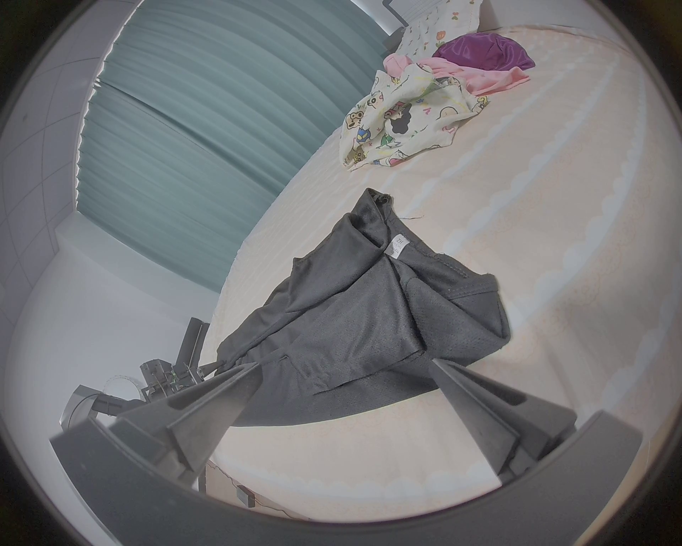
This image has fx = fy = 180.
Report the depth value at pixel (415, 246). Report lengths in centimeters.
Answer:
Around 16.9 cm.
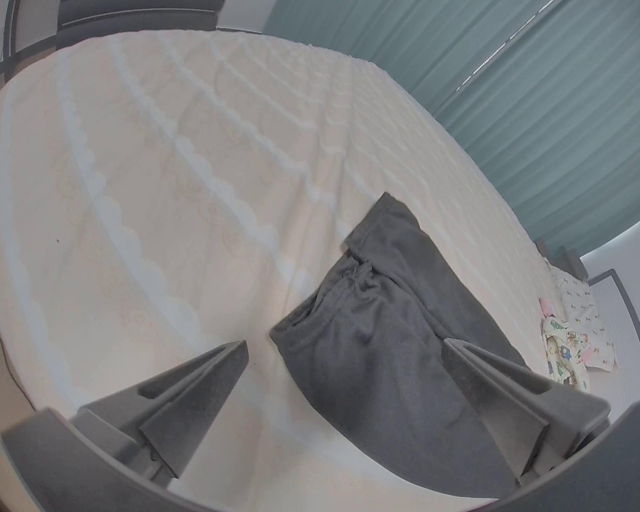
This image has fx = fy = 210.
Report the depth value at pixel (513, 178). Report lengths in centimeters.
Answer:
Around 107.1 cm.
